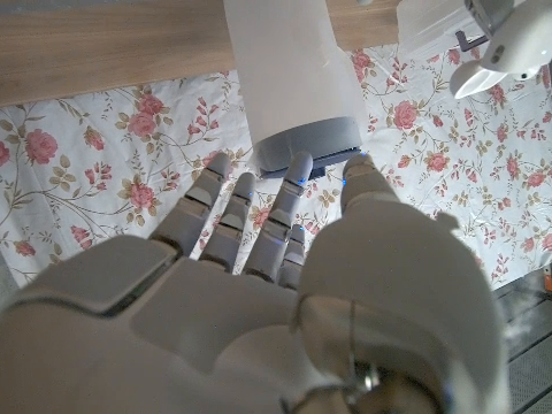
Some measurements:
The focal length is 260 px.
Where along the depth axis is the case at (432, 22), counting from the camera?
roughly 519 millimetres
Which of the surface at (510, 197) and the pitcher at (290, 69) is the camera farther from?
the surface at (510, 197)
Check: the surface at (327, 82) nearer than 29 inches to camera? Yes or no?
yes
